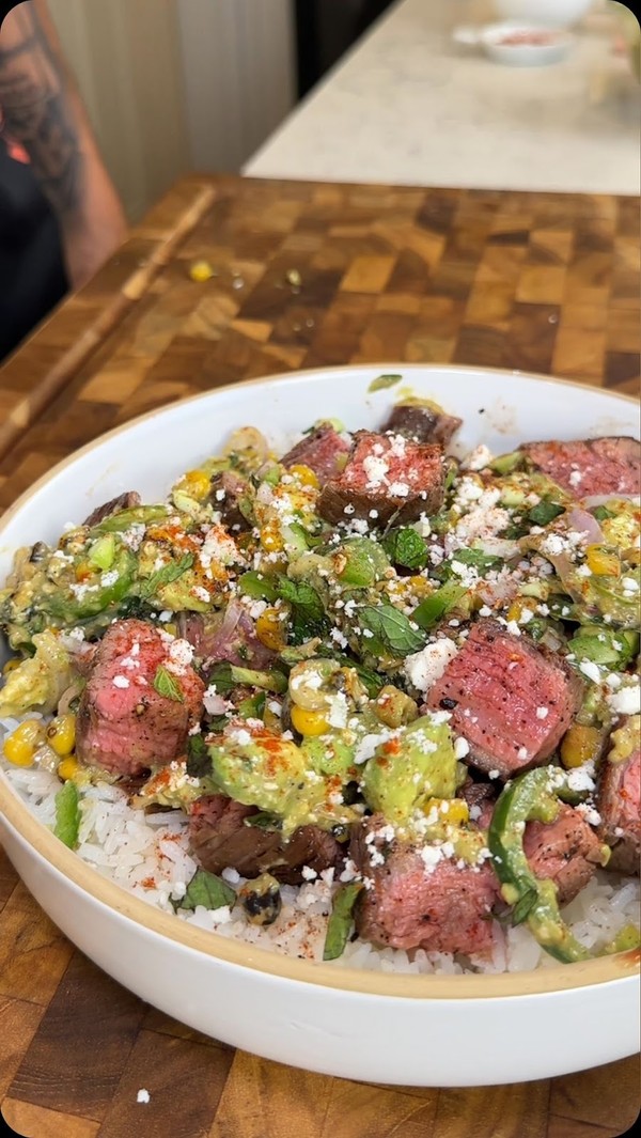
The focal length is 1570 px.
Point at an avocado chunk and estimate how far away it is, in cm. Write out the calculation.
Pixel: (274, 778)
Opposite edges: (212, 742), (349, 822)
Size in pixels = sqrt((349 - 212)^2 + (822 - 742)^2) = 159 px
True size: about 4.5 cm
Distance from the camera = focal length * true size / size in pixels = 1570 * 4.5 / 159 = 44.4 cm
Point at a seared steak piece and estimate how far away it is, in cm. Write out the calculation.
Pixel: (506, 699)
Opposite edges: (467, 638), (546, 758)
Size in pixels = sqrt((546 - 467)^2 + (758 - 638)^2) = 144 px
True size: about 4.2 cm
Distance from the camera = focal length * true size / size in pixels = 1570 * 4.2 / 144 = 45.8 cm
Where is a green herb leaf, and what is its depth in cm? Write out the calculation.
Pixel: (341, 920)
Opposite edges: (329, 960), (352, 882)
Size in pixels = sqrt((352 - 329)^2 + (960 - 882)^2) = 81 px
True size: about 2.2 cm
Distance from the camera = focal length * true size / size in pixels = 1570 * 2.2 / 81 = 42.6 cm
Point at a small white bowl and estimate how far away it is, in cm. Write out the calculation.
Pixel: (518, 42)
Opposite edges: (454, 36), (569, 48)
Size in pixels = sqrt((569 - 454)^2 + (48 - 36)^2) = 116 px
True size: about 8.8 cm
Distance from the camera = focal length * true size / size in pixels = 1570 * 8.8 / 116 = 119.1 cm
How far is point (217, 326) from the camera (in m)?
0.79
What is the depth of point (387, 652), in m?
0.48
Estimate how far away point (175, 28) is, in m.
1.57
